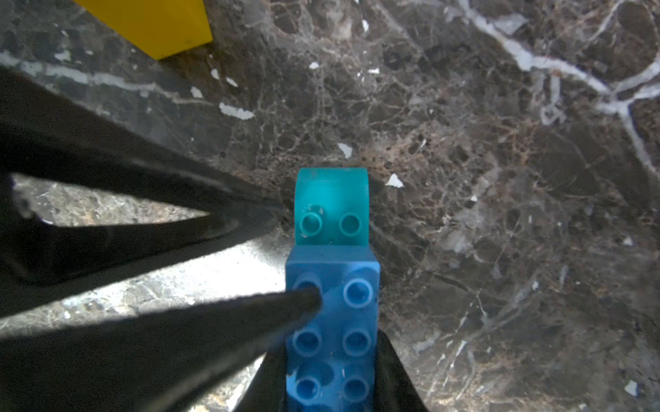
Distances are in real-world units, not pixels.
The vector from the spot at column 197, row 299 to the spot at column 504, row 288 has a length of six inches.
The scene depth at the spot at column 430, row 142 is four inches.
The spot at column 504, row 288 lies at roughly five inches from the camera.
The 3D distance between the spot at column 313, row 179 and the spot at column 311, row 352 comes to two inches.
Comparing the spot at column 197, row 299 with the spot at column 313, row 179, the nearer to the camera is the spot at column 313, row 179.
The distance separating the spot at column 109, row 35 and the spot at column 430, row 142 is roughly seven inches.
